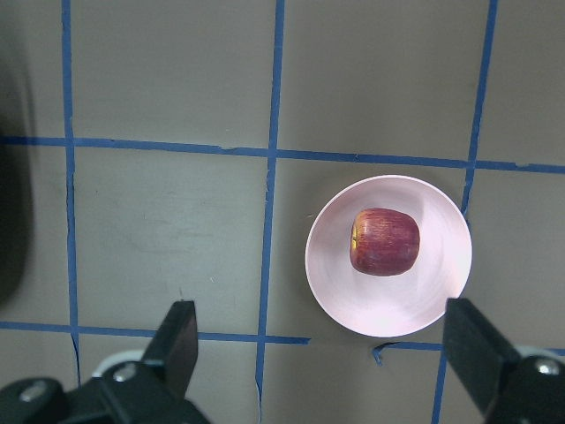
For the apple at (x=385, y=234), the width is 0.071 metres.
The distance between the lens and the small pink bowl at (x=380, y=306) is 0.513 metres.
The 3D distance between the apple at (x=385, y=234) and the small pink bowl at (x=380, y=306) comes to 0.129 metres.
